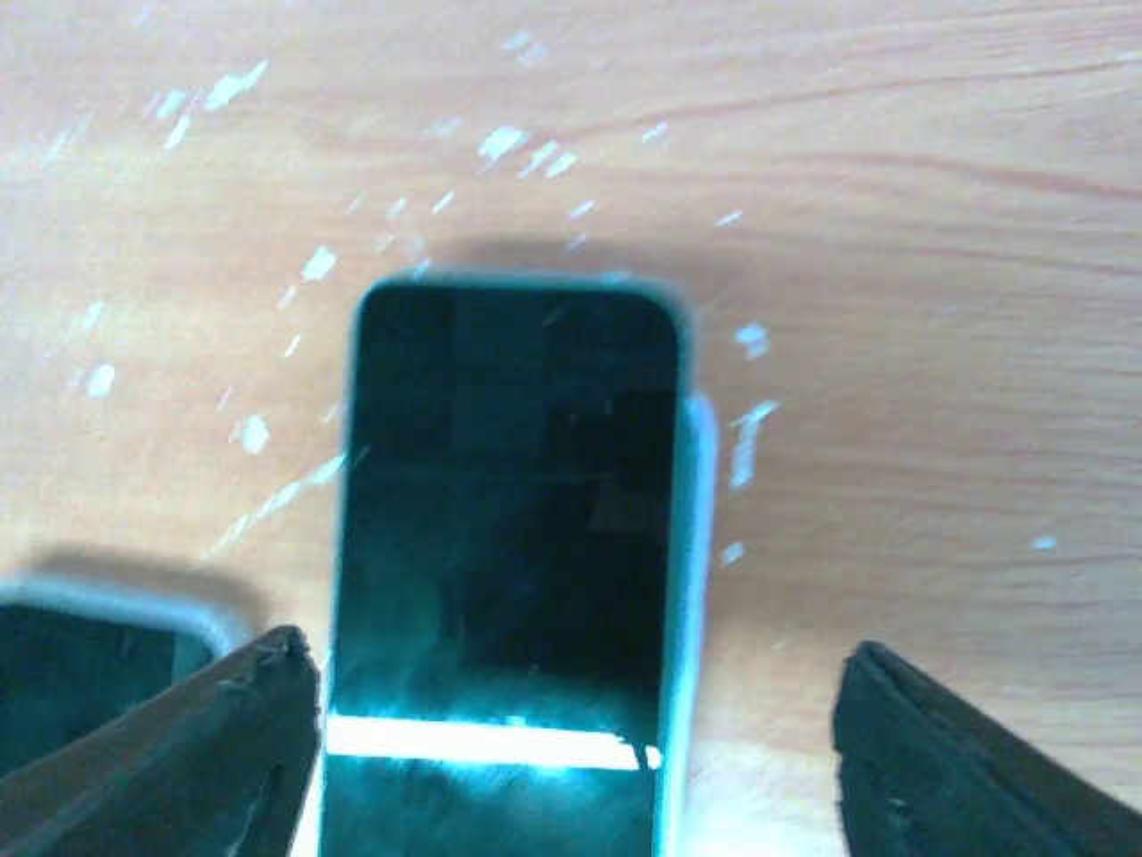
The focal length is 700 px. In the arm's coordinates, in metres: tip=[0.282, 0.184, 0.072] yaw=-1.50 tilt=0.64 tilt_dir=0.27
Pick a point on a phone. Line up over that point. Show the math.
Phone: at (529, 490)
Going straight down, the gripper lands at: (612, 623)
Offset right in the picture ≈ -0.016 m
Offset up in the picture ≈ 0.026 m
Picture right, in the arm's axes = (cos(yaw), sin(yaw)) = (cos(-1.50), sin(-1.50)) = (0.071, -0.997)
Picture up, in the arm's axes = (-sin(yaw), cos(yaw)) = (0.997, 0.071)
Move = offset right × picture right + offset up × picture up = -0.016 × (0.071, -0.997) + 0.026 × (0.997, 0.071) = (0.025, 0.018) m
Goal = tip + move = (0.282, 0.184) + (0.025, 0.018) = (0.307, 0.202) m
Length of the move = √(0.025² + 0.018²) = 0.031 m
Lined up before the move (within 0.02 m)? 0.031 ≥ 0.02, so no
